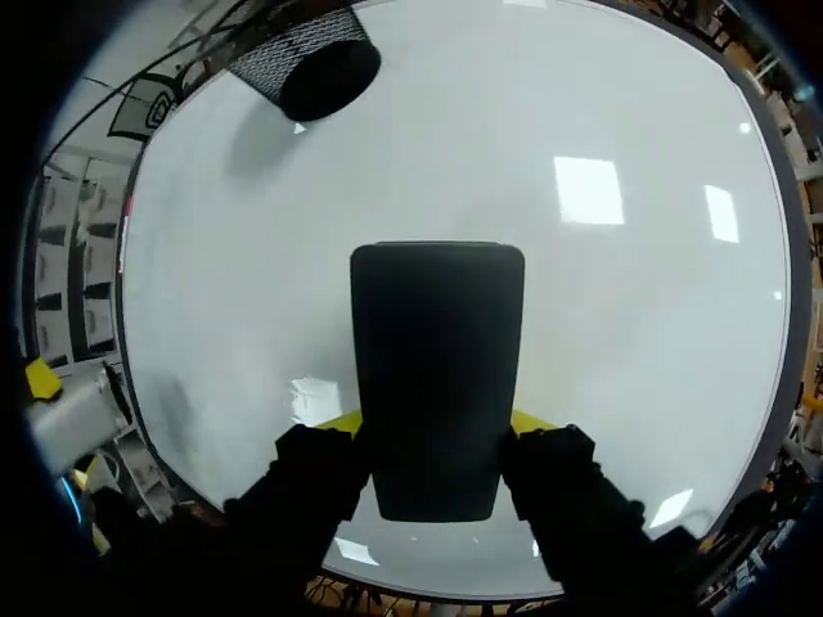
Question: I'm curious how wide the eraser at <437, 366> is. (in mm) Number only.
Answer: 49

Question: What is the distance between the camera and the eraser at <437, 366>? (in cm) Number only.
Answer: 7.9

